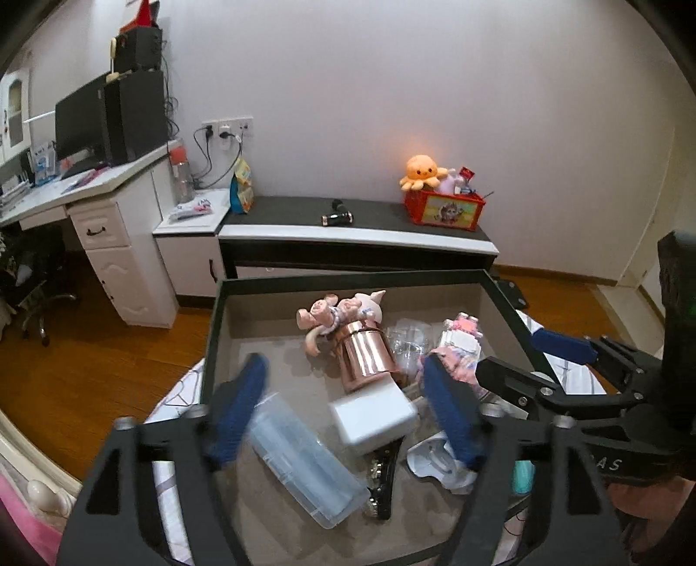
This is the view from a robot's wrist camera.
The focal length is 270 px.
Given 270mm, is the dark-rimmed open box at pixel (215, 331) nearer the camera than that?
yes
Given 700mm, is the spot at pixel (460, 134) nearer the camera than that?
no
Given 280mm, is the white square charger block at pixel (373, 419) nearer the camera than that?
yes
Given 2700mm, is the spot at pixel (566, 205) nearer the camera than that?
yes
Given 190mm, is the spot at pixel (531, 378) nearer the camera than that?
yes
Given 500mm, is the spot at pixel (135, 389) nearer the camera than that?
no
